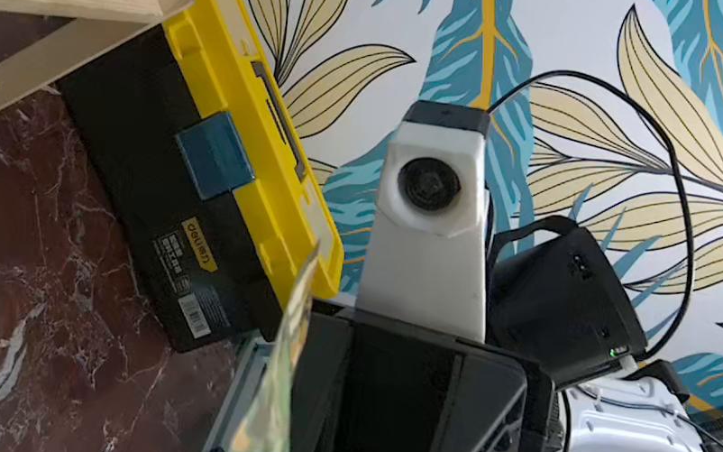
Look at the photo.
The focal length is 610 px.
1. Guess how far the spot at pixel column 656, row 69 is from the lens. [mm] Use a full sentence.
Relative to the camera, the spot at pixel column 656, row 69 sits at a depth of 741 mm.
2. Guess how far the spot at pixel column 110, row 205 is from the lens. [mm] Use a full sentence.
Relative to the camera, the spot at pixel column 110, row 205 sits at a depth of 587 mm.
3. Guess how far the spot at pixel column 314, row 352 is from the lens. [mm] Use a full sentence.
Relative to the camera, the spot at pixel column 314, row 352 sits at a depth of 217 mm.
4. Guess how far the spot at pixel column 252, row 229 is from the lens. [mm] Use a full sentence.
Relative to the camera, the spot at pixel column 252, row 229 sits at a depth of 569 mm.
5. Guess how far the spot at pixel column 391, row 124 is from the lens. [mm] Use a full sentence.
Relative to the camera, the spot at pixel column 391, row 124 sits at a depth of 765 mm.
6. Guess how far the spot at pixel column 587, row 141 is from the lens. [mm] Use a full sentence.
Relative to the camera, the spot at pixel column 587, row 141 sits at a depth of 764 mm.
